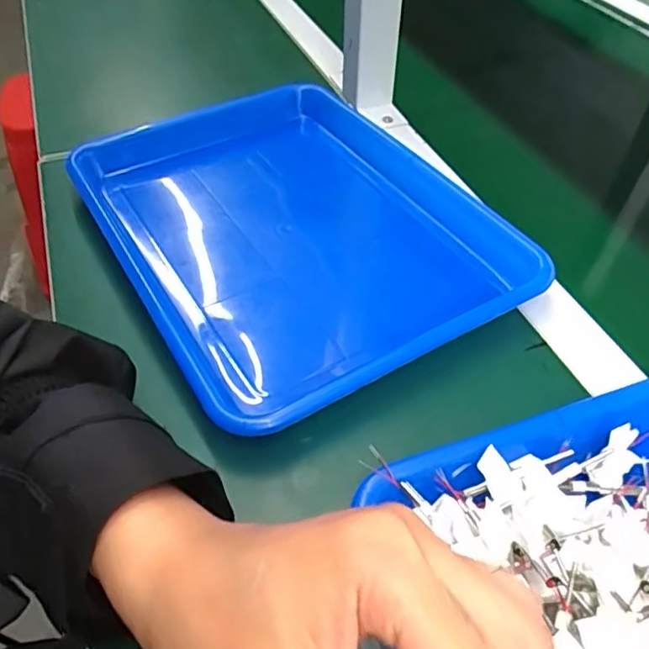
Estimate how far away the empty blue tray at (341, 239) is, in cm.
45.5
